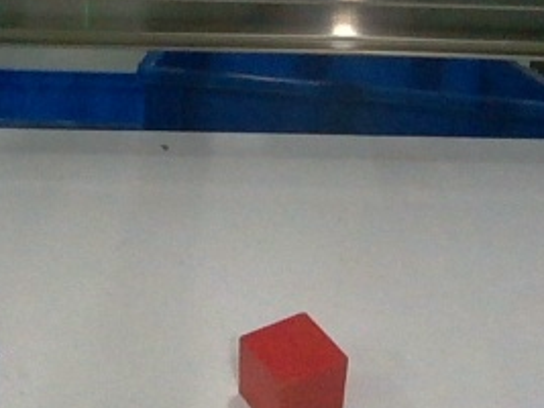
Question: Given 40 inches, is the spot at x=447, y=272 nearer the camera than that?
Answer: Yes.

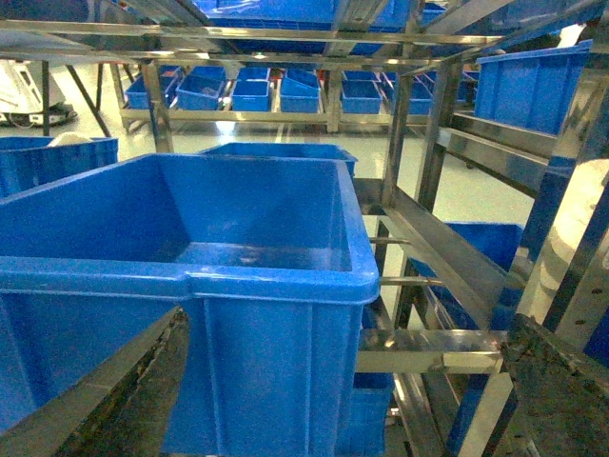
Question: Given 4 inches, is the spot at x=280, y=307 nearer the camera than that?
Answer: No.

